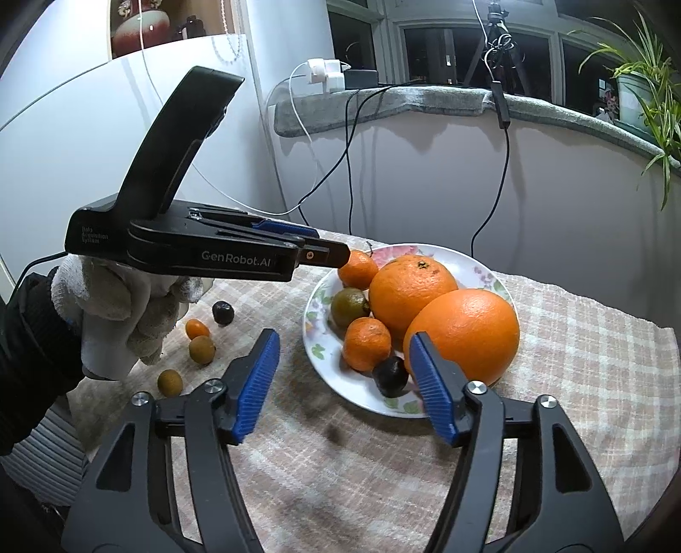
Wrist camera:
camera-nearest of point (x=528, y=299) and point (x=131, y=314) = point (x=131, y=314)
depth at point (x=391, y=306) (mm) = 184
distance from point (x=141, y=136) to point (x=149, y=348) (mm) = 397
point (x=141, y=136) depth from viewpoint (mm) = 310
